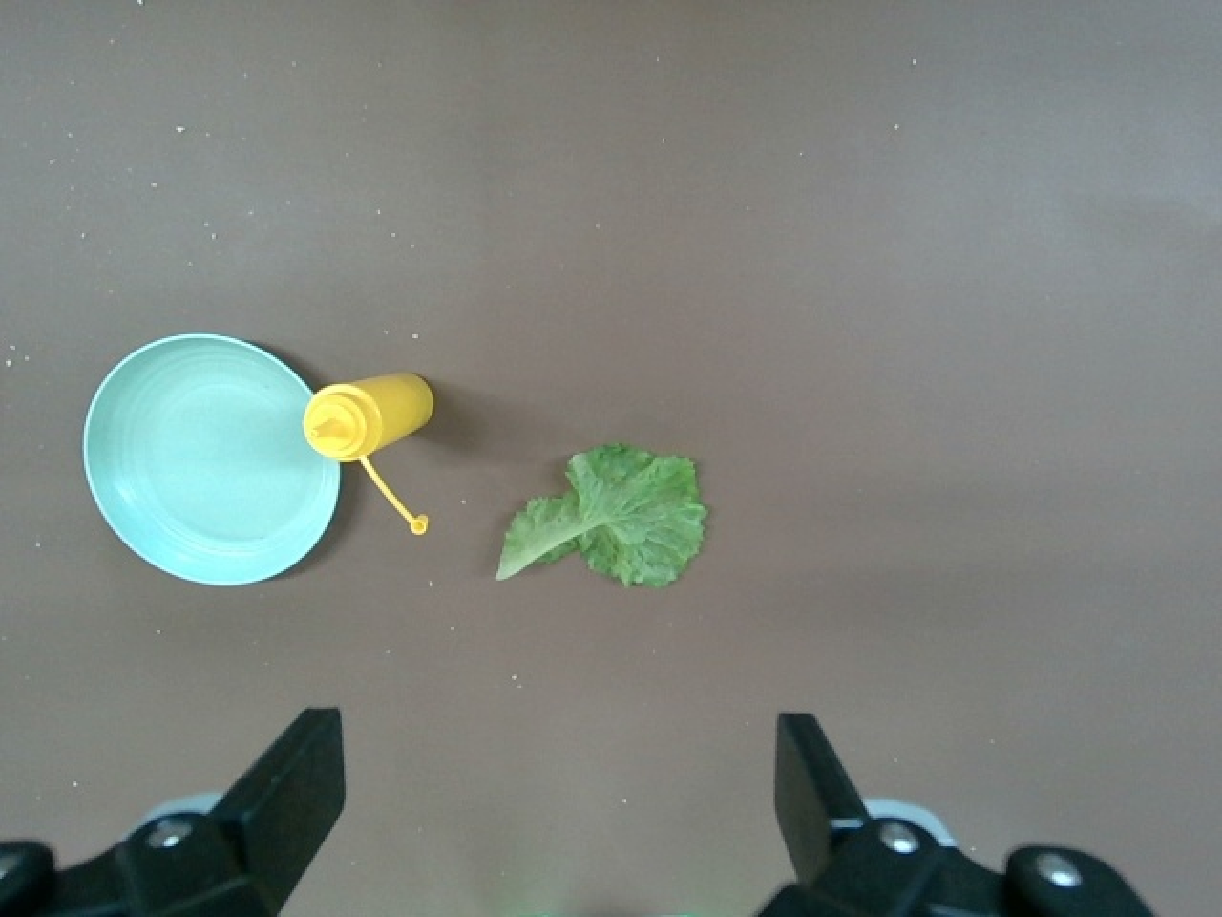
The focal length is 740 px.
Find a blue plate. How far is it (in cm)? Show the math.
Pixel: (205, 476)
Edges: (162, 340), (255, 581)
Size in the image = √((255 − 162)² + (581 − 340)²) = 258 px
Actual size ≈ 19.8 cm
Depth = focal length × actual size ÷ size in the image = 740 × 19.8 ÷ 258 = 56.8 cm
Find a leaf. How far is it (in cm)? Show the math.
Pixel: (634, 514)
Edges: (522, 511), (703, 518)
Size in the image = √((703 − 522)² + (518 − 511)²) = 181 px
Actual size ≈ 14.4 cm
Depth = focal length × actual size ÷ size in the image = 740 × 14.4 ÷ 181 = 58.9 cm
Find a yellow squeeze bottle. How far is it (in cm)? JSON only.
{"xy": [354, 419], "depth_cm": 43.5}
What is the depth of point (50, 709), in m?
0.636
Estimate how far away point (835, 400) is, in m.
0.584
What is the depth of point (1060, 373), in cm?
58.0
